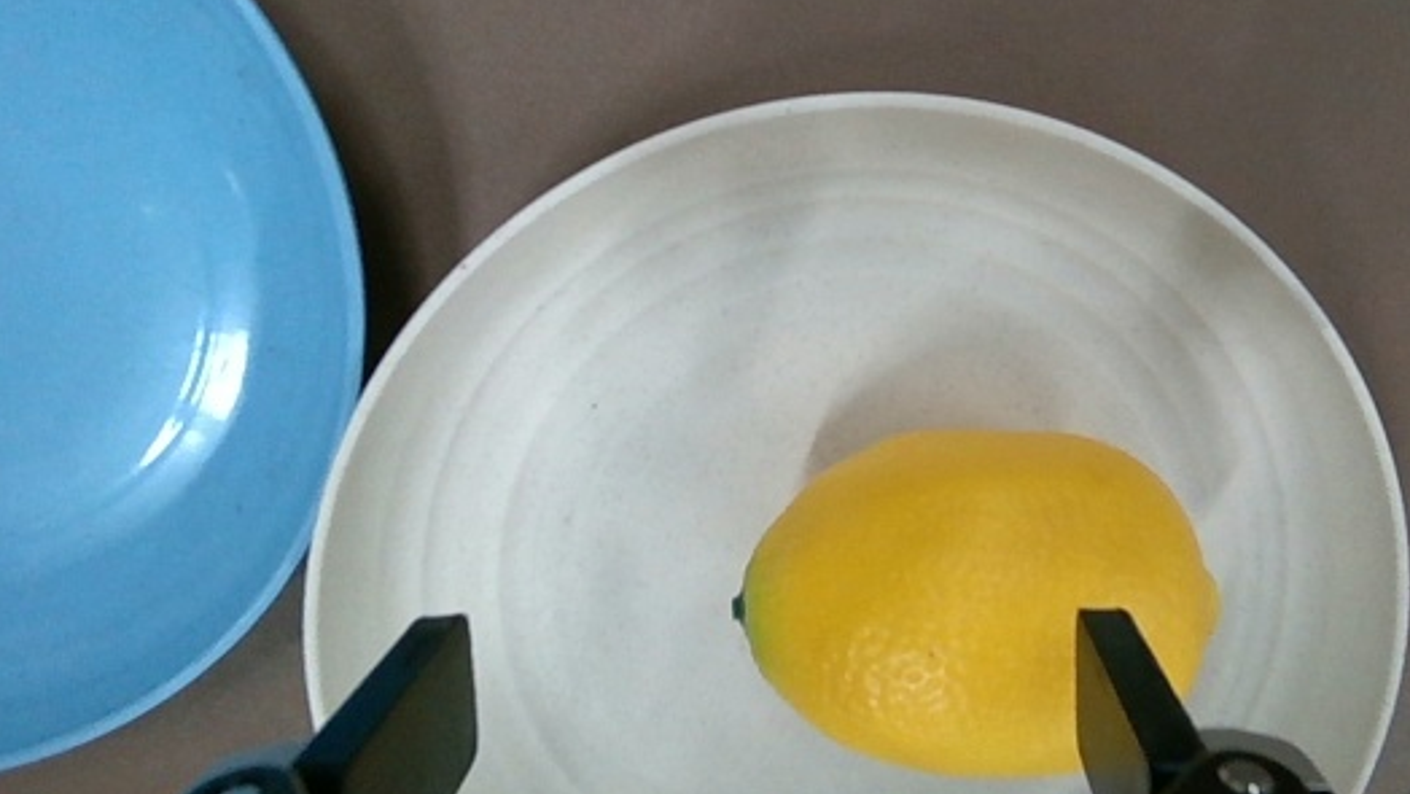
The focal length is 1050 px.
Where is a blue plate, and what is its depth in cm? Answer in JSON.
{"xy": [170, 313], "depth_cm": 20.9}
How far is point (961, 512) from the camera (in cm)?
17.0
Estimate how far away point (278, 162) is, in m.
0.194
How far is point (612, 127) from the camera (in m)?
0.213
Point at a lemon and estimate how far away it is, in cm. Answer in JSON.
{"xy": [910, 598], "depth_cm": 16.8}
